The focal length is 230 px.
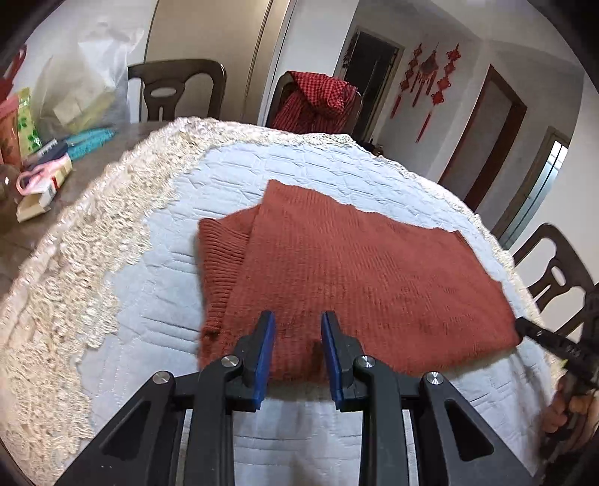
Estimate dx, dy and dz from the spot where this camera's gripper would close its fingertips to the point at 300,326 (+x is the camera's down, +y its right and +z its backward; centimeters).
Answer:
(0.6, 0.3, -0.1)

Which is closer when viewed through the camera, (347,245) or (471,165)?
(347,245)

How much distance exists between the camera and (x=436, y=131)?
178.9 centimetres

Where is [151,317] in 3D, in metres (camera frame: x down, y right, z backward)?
(0.039, -0.093, -0.123)

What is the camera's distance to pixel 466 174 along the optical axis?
82.24 inches

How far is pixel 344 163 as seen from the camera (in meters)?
0.400

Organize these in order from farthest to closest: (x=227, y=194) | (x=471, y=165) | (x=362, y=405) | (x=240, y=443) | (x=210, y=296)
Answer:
(x=471, y=165) > (x=227, y=194) > (x=210, y=296) > (x=240, y=443) > (x=362, y=405)

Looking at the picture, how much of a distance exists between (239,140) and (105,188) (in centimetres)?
24.8

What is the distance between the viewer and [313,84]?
2.503 feet

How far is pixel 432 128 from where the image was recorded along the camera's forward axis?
1834mm

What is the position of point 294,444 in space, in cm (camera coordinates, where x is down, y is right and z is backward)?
(10.2, -0.1, -9.4)

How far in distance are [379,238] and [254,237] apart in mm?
130

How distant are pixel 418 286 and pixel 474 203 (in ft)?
10.182

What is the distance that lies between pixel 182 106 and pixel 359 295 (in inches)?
29.93

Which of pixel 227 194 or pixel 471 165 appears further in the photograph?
pixel 471 165

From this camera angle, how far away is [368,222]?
245 mm

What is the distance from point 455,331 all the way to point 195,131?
1.726 ft

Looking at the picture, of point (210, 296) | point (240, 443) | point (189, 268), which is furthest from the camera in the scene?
point (189, 268)

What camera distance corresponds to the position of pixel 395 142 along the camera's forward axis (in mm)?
2541

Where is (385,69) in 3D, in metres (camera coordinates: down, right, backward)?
(-2.788, 1.326, -2.378)

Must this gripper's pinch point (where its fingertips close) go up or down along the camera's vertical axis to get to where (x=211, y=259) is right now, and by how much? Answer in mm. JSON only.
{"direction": "up", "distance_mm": 33}

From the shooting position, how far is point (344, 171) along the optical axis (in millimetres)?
368

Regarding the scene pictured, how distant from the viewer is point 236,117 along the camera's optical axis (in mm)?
855

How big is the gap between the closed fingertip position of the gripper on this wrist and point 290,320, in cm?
0.4

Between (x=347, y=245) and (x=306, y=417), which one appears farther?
(x=347, y=245)

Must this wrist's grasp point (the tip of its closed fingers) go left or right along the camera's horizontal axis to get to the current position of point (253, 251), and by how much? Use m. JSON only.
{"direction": "left", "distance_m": 0.030}

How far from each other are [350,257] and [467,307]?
13.4 cm
